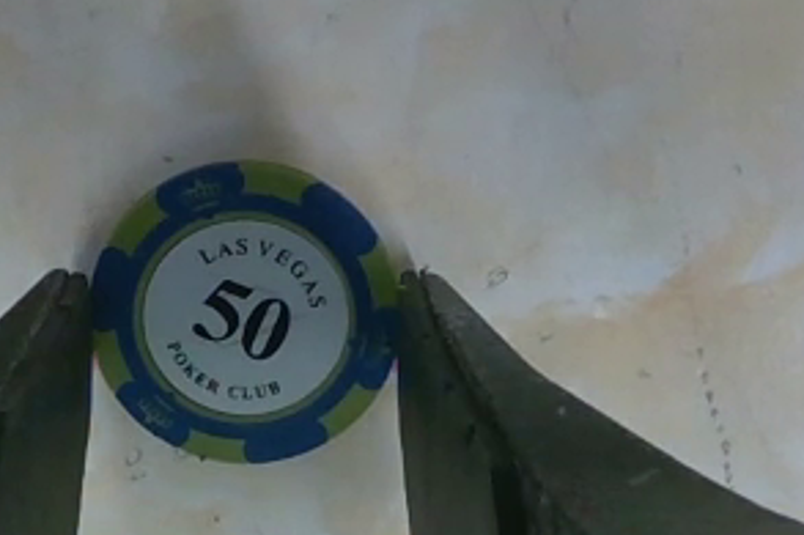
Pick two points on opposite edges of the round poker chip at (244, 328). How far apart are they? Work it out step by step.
Real size ≈ 3.9 cm
Opposite edges: (244, 163), (244, 462)
Size in pixels = 462 - 163 = 299 px
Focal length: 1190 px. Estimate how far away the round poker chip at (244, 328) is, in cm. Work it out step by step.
Distance from the camera = focal length * real size / size in pixels = 1190 * 3.9 / 299 = 15.5 cm
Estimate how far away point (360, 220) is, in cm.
14.8
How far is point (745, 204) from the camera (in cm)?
14.8
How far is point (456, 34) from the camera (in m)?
0.146
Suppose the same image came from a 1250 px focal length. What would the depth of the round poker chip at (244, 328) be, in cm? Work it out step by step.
Distance from the camera = focal length * real size / size in pixels = 1250 * 3.9 / 299 = 16.3 cm
